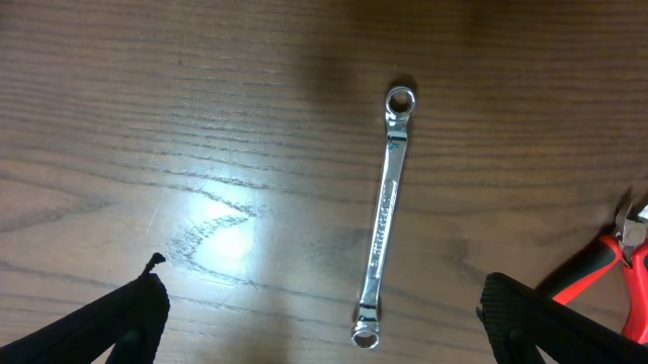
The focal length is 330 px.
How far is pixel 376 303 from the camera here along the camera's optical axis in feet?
0.689

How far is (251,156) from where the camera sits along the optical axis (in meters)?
0.185

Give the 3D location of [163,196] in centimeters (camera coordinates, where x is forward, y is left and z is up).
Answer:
(19.4, 9.3, -1.0)

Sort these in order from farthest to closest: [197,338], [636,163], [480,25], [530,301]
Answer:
[197,338] > [636,163] > [480,25] > [530,301]

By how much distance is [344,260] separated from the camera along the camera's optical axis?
205 mm

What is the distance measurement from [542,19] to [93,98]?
23.3cm

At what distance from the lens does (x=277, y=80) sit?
0.560 feet

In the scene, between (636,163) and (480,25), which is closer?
(480,25)

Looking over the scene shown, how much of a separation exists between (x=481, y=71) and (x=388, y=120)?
53 millimetres

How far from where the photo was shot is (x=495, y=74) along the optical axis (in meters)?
0.167

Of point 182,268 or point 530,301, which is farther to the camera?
point 182,268

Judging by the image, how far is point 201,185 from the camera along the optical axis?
0.628ft

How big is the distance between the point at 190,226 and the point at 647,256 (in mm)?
268

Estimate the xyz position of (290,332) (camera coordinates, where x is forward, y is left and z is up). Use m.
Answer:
(0.226, 0.021, -0.105)

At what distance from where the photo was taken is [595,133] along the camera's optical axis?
0.175 m

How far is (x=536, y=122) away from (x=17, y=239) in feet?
1.038

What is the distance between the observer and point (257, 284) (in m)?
0.213
